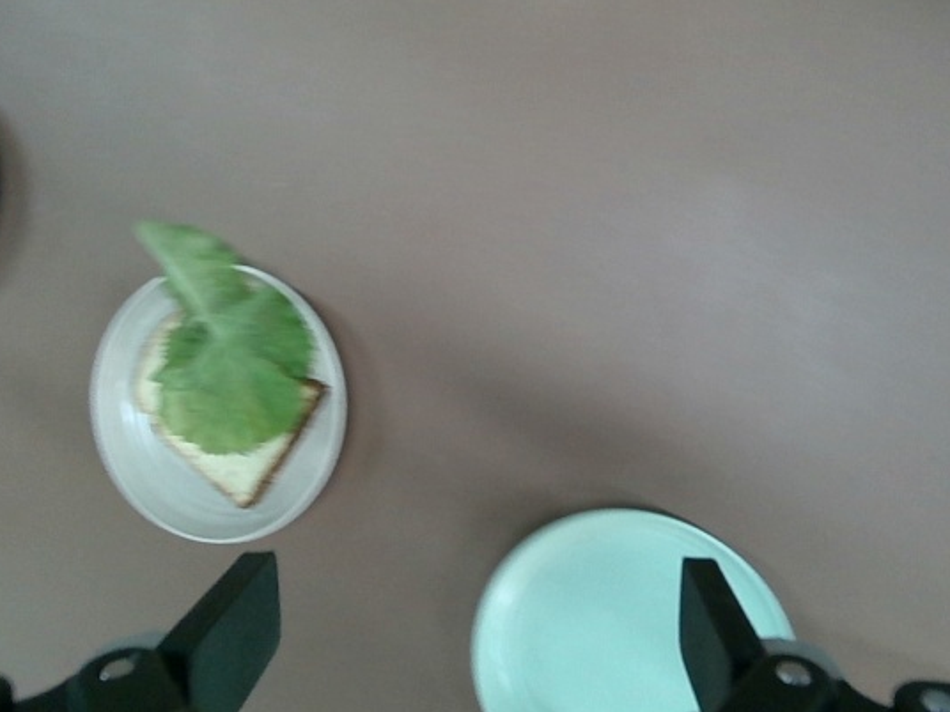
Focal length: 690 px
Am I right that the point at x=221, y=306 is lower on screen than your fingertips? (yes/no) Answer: no
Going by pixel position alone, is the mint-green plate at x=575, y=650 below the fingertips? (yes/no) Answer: yes
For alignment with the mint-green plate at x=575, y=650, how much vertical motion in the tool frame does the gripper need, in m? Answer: 0.186 meters down
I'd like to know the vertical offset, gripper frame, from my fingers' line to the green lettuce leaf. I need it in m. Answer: 0.009 meters up
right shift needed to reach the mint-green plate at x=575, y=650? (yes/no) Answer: yes
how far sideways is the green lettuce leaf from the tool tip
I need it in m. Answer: 0.190 meters to the left
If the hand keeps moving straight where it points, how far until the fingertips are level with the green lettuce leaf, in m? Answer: approximately 0.321 meters
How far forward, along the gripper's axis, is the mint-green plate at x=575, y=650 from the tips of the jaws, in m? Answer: approximately 0.264 meters
